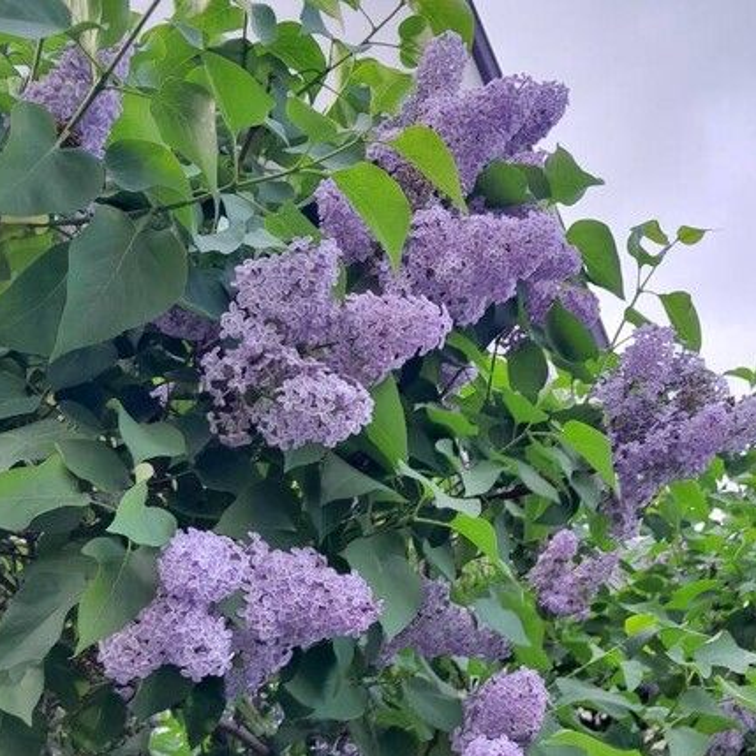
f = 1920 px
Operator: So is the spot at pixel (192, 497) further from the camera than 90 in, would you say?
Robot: no
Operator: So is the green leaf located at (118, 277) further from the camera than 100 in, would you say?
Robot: no
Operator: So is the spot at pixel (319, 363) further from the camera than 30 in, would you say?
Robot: yes
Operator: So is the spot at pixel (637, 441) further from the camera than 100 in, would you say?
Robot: no
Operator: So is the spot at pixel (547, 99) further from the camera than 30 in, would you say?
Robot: yes
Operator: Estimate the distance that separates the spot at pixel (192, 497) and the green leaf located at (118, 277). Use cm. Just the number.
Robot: 18.8
